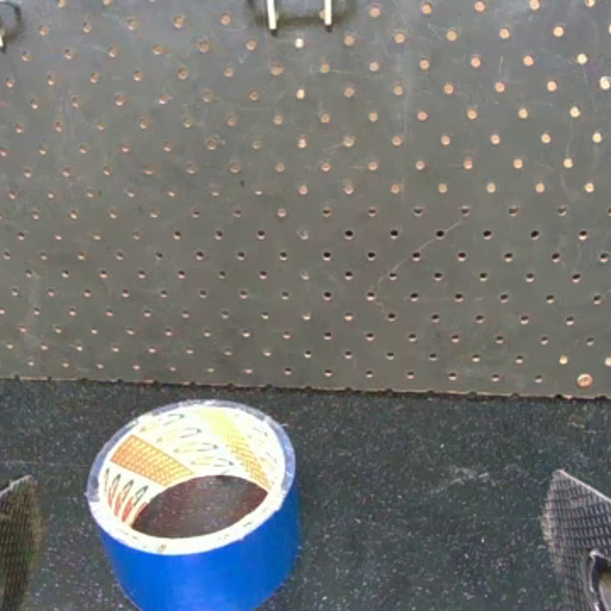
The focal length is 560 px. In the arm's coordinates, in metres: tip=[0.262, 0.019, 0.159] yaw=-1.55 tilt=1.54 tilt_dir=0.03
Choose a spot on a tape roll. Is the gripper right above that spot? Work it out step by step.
Tape roll: at (197, 499)
Going straight down, the gripper lands: below the picture
Offset right in the picture ≈ -0.061 m
Offset up in the picture ≈ 0.132 m
Picture right, in the arm's axes = (cos(yaw), sin(yaw)) = (cos(-1.55), sin(-1.55)) = (0.021, -1.000)
Picture up, in the arm's axes = (-sin(yaw), cos(yaw)) = (1.000, 0.021)
Move = offset right × picture right + offset up × picture up = -0.061 × (0.021, -1.000) + 0.132 × (1.000, 0.021) = (0.131, 0.064) m
Goal = tip + move = (0.262, 0.019) + (0.131, 0.064) = (0.393, 0.083) m
Length of the move = √(0.131² + 0.064²) = 0.146 m
Lined up (within 0.02 m)? 0.146 ≥ 0.02, so no
